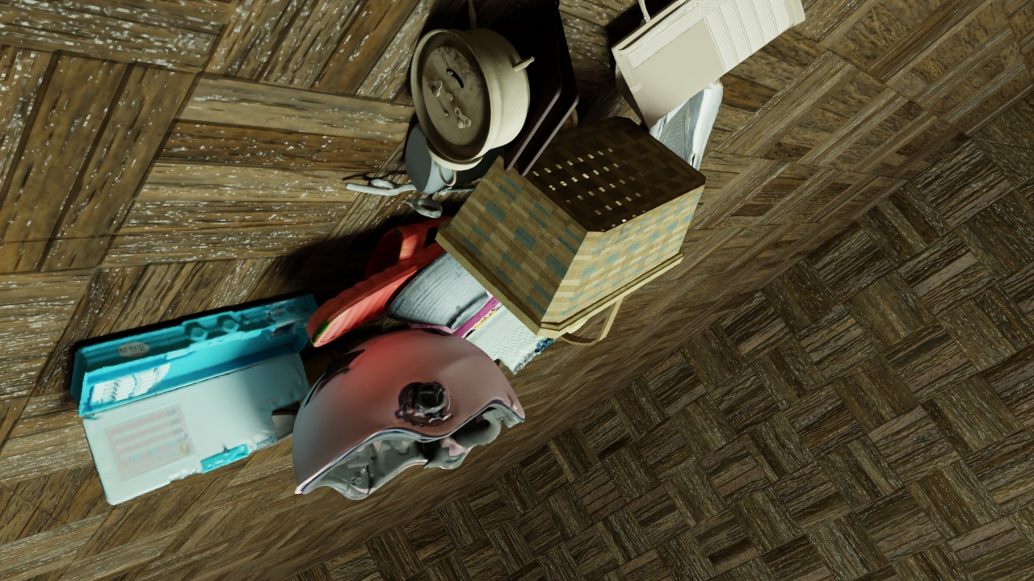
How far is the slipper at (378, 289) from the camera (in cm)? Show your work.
Edge pixels: (312, 346), (445, 216)
Actual size parallel to the image plane ~ 19.3 cm
Apparent size = sqrt((445 - 312)**2 + (346 - 216)**2) = 186 px
Focal length ~ 740 px
Depth = focal length * actual size / apparent size = 740 * 19.3 / 186 = 76.8 cm
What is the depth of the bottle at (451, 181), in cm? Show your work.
Edge pixels: (406, 137), (575, 125)
Actual size parallel to the image plane ~ 15.1 cm
Apparent size = sqrt((575 - 406)**2 + (137 - 125)**2) = 169 px
Depth = focal length * actual size / apparent size = 740 * 15.1 / 169 = 66.1 cm
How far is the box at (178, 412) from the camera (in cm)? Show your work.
Edge pixels: (70, 387), (316, 307)
Actual size parallel to the image plane ~ 25.9 cm
Apparent size = sqrt((316 - 70)**2 + (387 - 307)**2) = 259 px
Depth = focal length * actual size / apparent size = 740 * 25.9 / 259 = 74.0 cm
